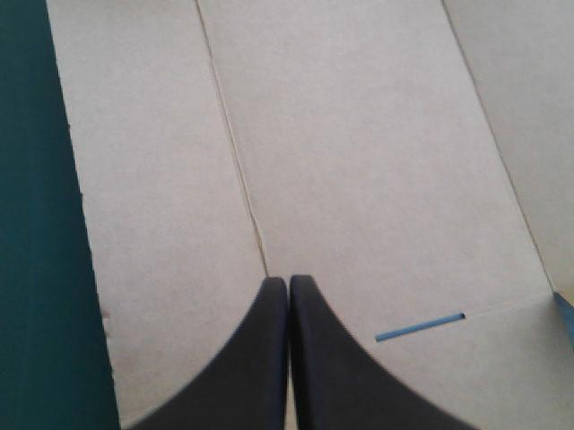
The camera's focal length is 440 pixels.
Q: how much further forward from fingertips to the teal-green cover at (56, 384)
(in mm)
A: 116
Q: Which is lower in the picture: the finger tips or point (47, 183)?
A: the finger tips
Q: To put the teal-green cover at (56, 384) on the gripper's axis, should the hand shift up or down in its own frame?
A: down
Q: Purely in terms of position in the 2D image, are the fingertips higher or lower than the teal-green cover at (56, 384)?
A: higher
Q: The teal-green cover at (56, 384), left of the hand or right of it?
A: left
